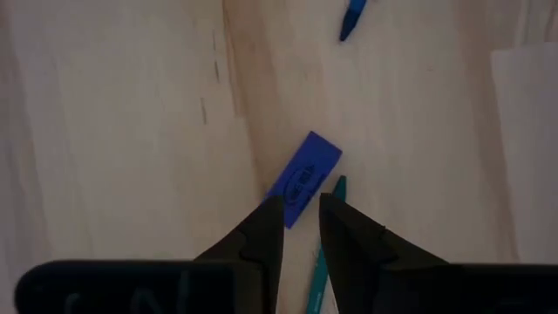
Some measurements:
How far must I translate sideways so my jaws align with the green crayon at x=318, y=283 in cm? 1.1 cm right.
would 2 cm of forward travel leave the gripper short of the blue eraser at x=304, y=177
True or false? True.
Depth to the green crayon at x=318, y=283, please. Use cm. Around 15.5 cm.
